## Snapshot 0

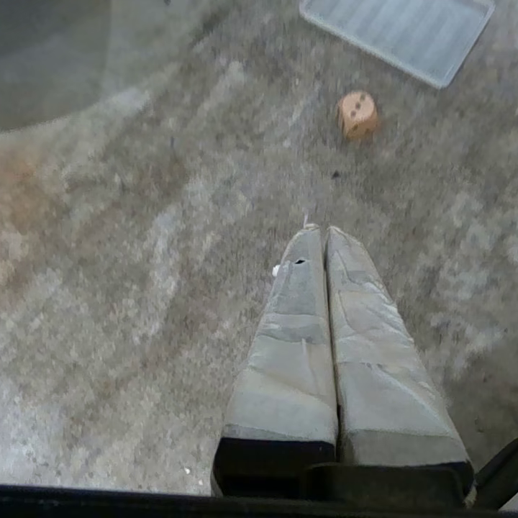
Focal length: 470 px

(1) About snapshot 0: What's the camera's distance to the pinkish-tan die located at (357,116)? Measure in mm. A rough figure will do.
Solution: Roughly 662 mm.
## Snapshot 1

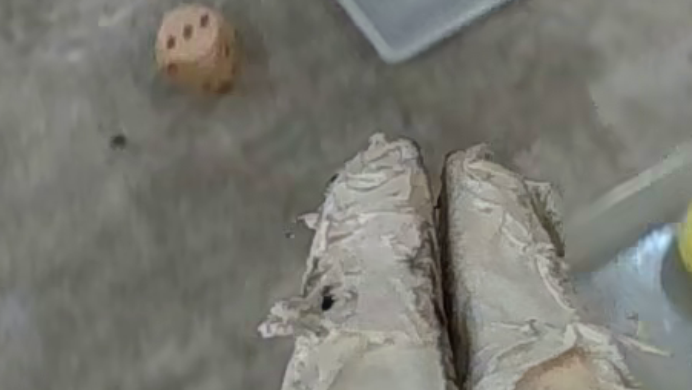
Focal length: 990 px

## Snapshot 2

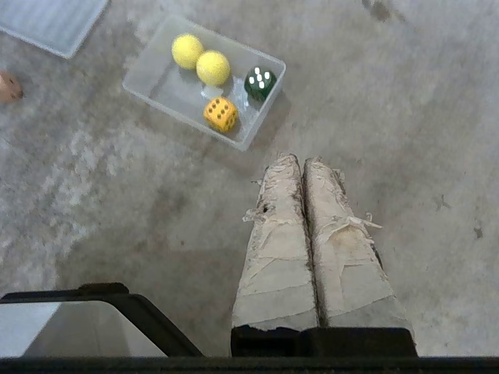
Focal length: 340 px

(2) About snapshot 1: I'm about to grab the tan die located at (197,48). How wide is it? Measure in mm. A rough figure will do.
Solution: Roughly 59 mm.
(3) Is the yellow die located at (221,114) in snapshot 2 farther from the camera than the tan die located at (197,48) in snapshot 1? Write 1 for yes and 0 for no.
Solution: 0
